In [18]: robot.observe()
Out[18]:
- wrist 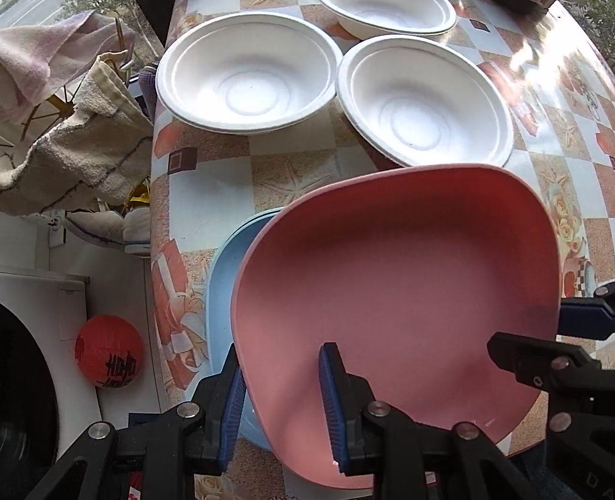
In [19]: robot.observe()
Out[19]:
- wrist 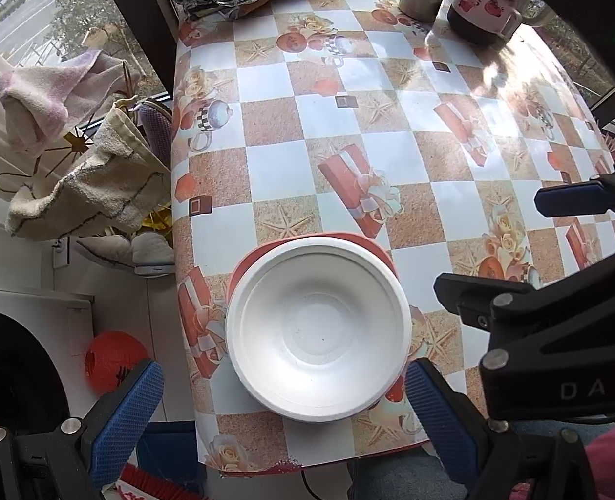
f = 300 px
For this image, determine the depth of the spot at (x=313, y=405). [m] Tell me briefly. Around 0.187 m.
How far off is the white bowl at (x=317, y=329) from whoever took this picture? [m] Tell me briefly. Maybe 0.229 m.
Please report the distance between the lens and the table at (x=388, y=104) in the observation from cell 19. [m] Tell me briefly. Maybe 0.304 m.
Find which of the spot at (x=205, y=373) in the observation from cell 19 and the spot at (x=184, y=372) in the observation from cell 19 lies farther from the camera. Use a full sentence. I'd go with the spot at (x=184, y=372) in the observation from cell 19.
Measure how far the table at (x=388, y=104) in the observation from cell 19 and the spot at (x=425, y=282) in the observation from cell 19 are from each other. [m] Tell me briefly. It comes to 0.198 m.
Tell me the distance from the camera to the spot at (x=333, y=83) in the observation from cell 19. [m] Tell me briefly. 0.309 m.
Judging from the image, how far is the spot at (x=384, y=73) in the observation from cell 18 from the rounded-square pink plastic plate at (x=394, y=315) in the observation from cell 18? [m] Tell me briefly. About 0.178 m apart.
